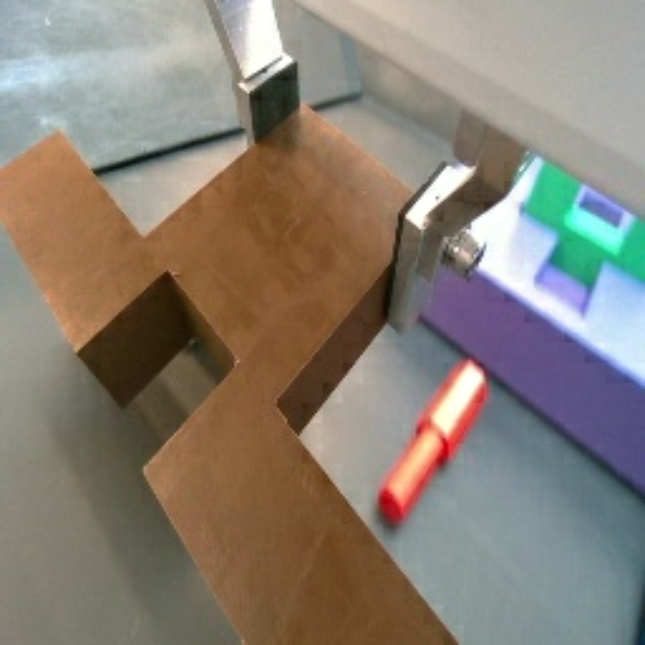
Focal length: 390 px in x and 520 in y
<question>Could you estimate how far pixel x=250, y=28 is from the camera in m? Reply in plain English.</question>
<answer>Roughly 0.137 m.</answer>
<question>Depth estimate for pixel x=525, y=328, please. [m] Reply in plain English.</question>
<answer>Looks like 0.255 m.</answer>
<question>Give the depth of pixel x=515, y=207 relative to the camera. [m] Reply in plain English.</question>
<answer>Roughly 0.330 m.</answer>
